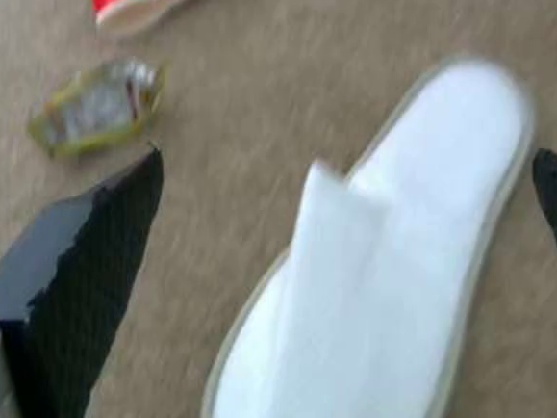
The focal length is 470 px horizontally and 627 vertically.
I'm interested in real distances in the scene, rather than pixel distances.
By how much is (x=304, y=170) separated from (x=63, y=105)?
0.177 meters

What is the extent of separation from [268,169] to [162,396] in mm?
134

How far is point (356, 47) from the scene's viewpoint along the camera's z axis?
395 millimetres

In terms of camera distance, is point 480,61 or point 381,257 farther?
point 480,61

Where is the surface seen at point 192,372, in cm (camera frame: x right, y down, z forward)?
(-4.7, 6.7, 26.4)

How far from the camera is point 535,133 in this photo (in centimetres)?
31.0

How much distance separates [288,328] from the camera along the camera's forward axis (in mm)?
234

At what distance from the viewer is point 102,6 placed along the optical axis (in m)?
0.427

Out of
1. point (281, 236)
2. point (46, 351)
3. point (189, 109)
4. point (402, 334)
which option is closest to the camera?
point (46, 351)

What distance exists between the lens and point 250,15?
1.469 feet

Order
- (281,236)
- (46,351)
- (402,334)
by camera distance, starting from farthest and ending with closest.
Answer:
1. (281,236)
2. (402,334)
3. (46,351)

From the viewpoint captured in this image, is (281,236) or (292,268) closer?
(292,268)

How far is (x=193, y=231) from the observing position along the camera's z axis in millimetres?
317

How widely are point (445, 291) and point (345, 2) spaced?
0.266 meters

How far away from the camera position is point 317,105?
36.2cm

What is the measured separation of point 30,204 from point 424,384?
0.294 metres

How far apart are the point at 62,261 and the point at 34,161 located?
33.8 centimetres

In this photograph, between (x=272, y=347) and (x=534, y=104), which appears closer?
(x=272, y=347)

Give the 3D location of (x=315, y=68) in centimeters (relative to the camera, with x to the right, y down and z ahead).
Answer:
(3.1, -8.8, 38.7)

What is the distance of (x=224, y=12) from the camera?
459 millimetres

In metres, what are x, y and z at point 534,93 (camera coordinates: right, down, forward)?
(0.190, -0.064, 0.330)

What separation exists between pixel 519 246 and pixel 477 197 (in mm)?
32

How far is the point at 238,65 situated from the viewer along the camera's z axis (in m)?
0.409
